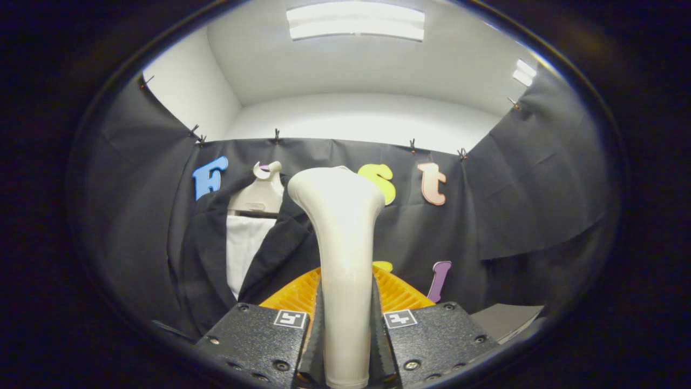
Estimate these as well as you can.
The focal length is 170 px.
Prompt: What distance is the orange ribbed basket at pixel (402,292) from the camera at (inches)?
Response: 3.5 inches.

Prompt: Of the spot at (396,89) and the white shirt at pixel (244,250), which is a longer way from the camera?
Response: The spot at (396,89).

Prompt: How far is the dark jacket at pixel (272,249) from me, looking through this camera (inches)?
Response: 9.6 inches.

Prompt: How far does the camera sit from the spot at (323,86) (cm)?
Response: 148.6 centimetres.

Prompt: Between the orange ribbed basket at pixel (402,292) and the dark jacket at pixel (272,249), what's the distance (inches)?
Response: 8.7 inches.

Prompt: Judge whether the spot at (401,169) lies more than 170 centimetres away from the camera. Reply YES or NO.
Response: NO.

